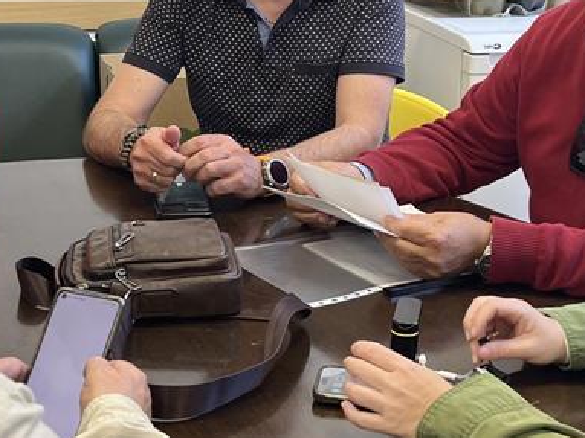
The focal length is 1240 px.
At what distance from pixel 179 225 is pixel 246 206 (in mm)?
418

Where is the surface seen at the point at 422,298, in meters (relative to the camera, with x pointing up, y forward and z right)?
(-0.11, 1.73, 0.18)

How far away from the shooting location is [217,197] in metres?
2.14

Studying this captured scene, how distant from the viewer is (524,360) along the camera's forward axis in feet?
4.87

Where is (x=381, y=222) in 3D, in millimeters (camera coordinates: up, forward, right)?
(-5, 1828, 130)

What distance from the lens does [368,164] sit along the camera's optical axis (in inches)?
86.2

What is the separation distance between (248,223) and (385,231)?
0.31 m

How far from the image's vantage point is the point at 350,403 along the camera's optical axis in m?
1.34

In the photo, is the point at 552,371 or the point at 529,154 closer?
the point at 552,371

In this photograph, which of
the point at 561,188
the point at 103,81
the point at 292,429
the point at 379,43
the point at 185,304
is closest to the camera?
the point at 292,429

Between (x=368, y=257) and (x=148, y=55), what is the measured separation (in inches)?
38.0

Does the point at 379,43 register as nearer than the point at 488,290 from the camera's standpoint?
No

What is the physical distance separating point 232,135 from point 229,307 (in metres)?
1.14

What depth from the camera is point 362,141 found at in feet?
8.10

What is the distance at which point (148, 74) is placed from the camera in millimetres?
2640

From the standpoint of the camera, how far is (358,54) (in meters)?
2.59

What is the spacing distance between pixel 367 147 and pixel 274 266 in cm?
71

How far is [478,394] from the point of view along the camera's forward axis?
128 centimetres

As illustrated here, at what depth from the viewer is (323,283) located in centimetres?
177

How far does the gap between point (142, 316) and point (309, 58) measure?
113 cm

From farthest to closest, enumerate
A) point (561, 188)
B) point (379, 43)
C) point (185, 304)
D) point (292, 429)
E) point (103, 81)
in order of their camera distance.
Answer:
1. point (103, 81)
2. point (379, 43)
3. point (561, 188)
4. point (185, 304)
5. point (292, 429)

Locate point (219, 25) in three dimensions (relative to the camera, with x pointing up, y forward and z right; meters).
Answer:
(0.41, 2.65, -0.16)

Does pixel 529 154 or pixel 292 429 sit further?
pixel 529 154
